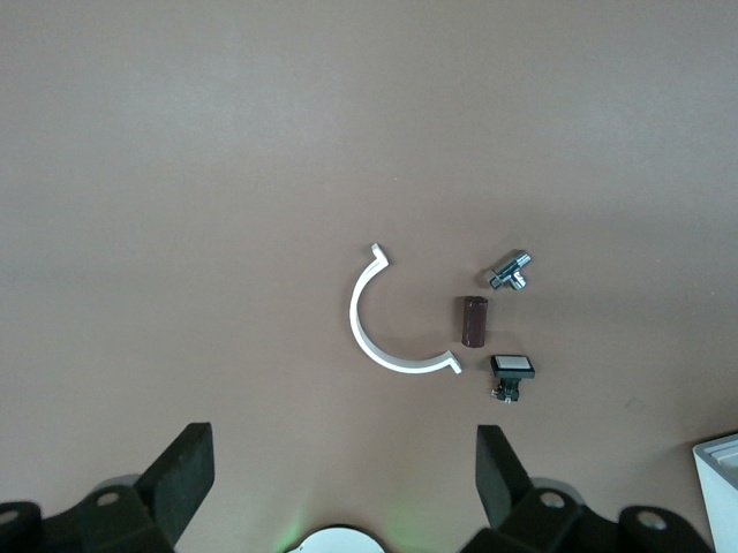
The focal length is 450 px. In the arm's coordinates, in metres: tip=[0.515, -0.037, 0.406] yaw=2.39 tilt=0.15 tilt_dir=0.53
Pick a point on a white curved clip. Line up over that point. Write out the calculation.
White curved clip: at (404, 365)
Spot straight below the gripper: (378, 256)
Gap right in the image: about 0.032 m
Gap up in the image: about -0.148 m
Image right, in the arm's axes = (cos(yaw), sin(yaw)) = (cos(2.39), sin(2.39)) = (-0.731, 0.683)
Image up, in the arm's axes = (-sin(yaw), cos(yaw)) = (-0.683, -0.731)
Move = gap right * image right + gap up * image up = 0.032 * (-0.731, 0.683) + (-0.148) * (-0.683, -0.731) = (0.078, 0.130) m
Goal = tip + move = (0.515, -0.037) + (0.078, 0.130) = (0.593, 0.093) m
Distance to move = sqrt(0.078^2 + 0.130^2) = 0.152 m
Lined up before moving (within 0.02 m)? 0.152 >= 0.02, so no
